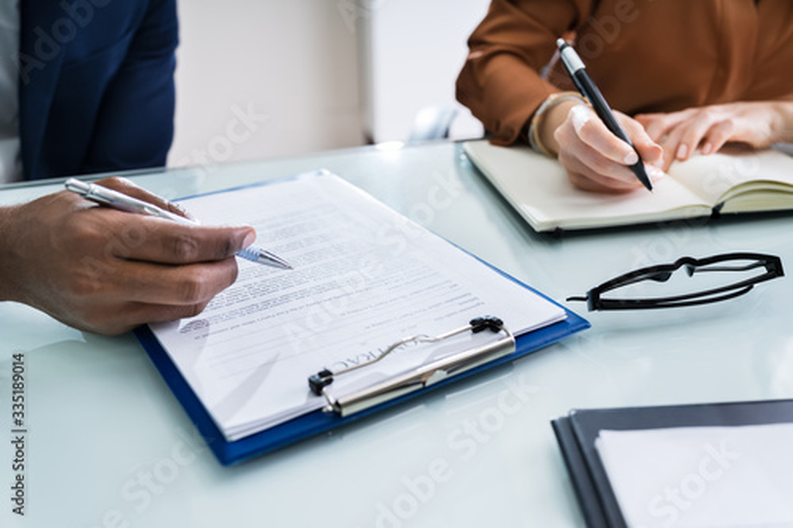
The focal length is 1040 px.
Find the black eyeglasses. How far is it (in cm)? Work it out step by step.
Position in the image: (690, 270)
Endpoints: (568, 300), (781, 265)
Span in pixels = sqrt((781 - 568)^2 + (300 - 265)^2) = 216 px
True span ≈ 13.5 cm
Depth = focal length * true span / span in pixels = 1040 * 13.5 / 216 = 65.0 cm
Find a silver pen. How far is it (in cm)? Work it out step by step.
Position in the image: (160, 213)
Endpoints: (67, 179), (291, 267)
Span in pixels = sqrt((291 - 67)^2 + (267 - 179)^2) = 241 px
True span ≈ 13.4 cm
Depth = focal length * true span / span in pixels = 1040 * 13.4 / 241 = 57.8 cm
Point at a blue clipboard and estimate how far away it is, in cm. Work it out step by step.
Position in the image: (329, 417)
Endpoints: (192, 417), (589, 325)
Span in pixels = sqrt((589 - 192)^2 + (417 - 325)^2) = 408 px
True span ≈ 20.6 cm
Depth = focal length * true span / span in pixels = 1040 * 20.6 / 408 = 52.5 cm
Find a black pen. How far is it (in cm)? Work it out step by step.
Position in the image: (598, 103)
Endpoints: (557, 40), (651, 189)
Span in pixels = sqrt((651 - 557)^2 + (189 - 40)^2) = 176 px
True span ≈ 12.6 cm
Depth = focal length * true span / span in pixels = 1040 * 12.6 / 176 = 74.5 cm
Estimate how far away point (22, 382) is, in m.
0.575
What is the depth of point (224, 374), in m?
0.552
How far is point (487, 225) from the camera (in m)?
0.752
